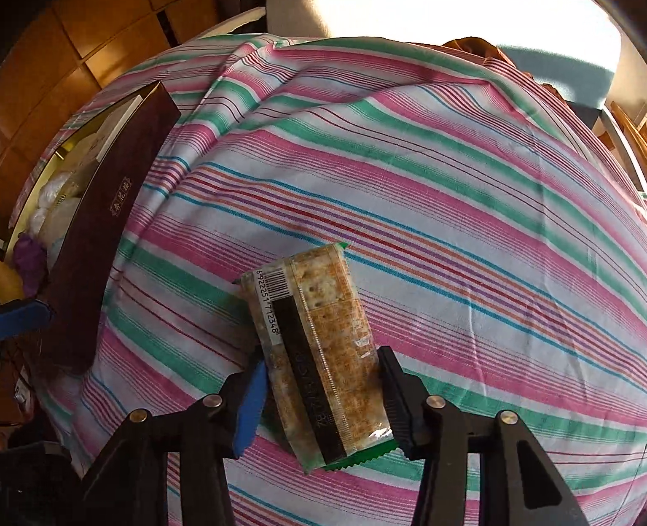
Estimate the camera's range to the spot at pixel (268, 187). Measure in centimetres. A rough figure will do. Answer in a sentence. The spot at pixel (268, 187) has a depth from the camera of 16 centimetres.
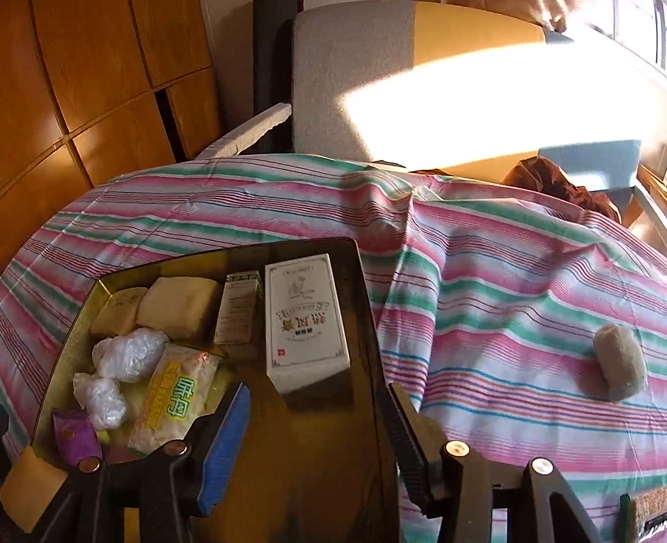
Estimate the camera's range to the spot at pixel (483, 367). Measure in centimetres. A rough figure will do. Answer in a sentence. The spot at pixel (483, 367) has a depth from the camera of 21 centimetres.
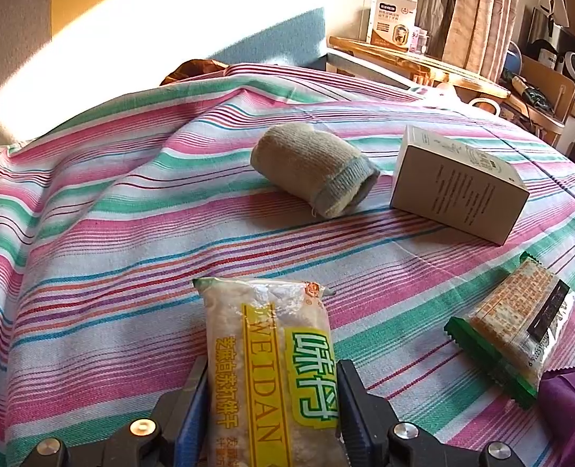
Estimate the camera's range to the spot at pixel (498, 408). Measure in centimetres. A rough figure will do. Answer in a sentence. The spot at pixel (498, 408) has a depth from the camera of 11 centimetres.
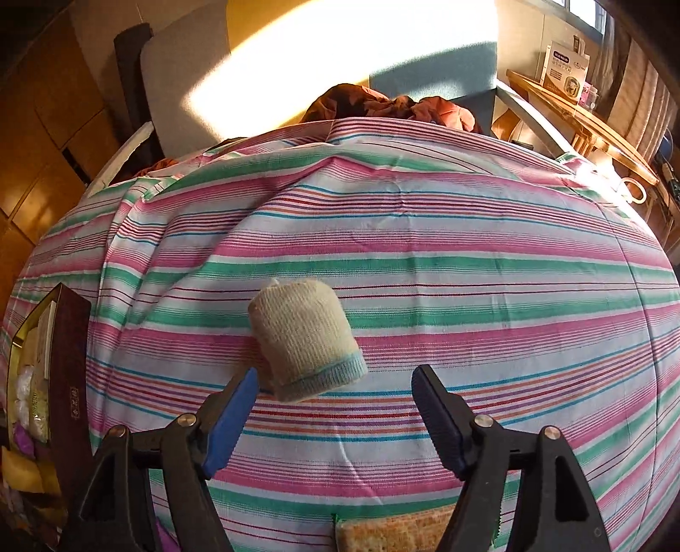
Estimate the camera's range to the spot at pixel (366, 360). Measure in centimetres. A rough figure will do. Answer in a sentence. The spot at pixel (366, 360) has a depth from the camera of 17 centimetres.
